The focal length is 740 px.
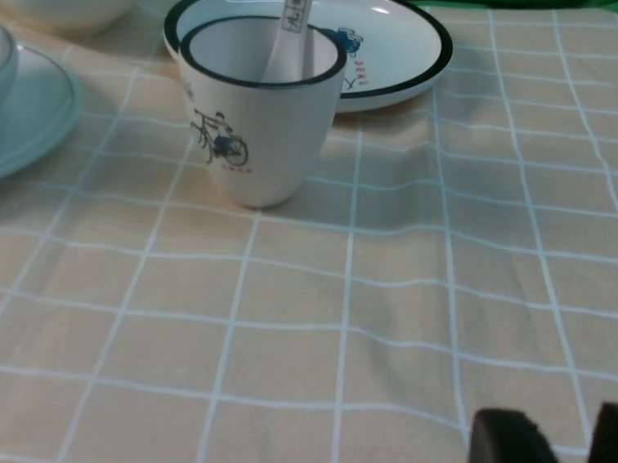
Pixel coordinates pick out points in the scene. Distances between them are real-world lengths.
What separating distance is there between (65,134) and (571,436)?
0.281 m

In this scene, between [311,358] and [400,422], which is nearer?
[400,422]

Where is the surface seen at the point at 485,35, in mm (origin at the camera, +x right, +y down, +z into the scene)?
(131, -145, 565)

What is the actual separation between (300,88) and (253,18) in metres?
0.072

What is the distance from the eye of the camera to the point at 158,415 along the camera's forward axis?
0.895 ft

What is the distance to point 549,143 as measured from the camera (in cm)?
45.2

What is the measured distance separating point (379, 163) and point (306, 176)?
59mm

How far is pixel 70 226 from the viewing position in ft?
1.169

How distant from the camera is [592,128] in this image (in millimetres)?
470

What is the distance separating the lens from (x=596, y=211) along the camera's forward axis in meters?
0.401

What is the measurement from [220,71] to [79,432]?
190mm

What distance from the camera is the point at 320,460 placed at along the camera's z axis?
26.3 cm

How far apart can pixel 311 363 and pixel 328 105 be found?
0.396 feet

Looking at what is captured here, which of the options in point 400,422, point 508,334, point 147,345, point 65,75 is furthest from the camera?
point 65,75

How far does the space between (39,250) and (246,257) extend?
9.6cm

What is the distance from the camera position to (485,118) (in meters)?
0.469

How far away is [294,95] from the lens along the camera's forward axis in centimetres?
32.5

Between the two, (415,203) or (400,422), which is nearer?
(400,422)

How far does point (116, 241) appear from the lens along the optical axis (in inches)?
13.79

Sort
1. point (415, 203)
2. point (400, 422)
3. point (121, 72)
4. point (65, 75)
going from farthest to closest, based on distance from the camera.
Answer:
point (121, 72), point (65, 75), point (415, 203), point (400, 422)

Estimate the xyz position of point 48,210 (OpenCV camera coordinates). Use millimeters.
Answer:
(-128, -10, 364)

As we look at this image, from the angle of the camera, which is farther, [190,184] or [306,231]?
[190,184]

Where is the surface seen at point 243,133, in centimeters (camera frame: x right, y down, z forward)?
(-3.0, -4.4, 33.7)
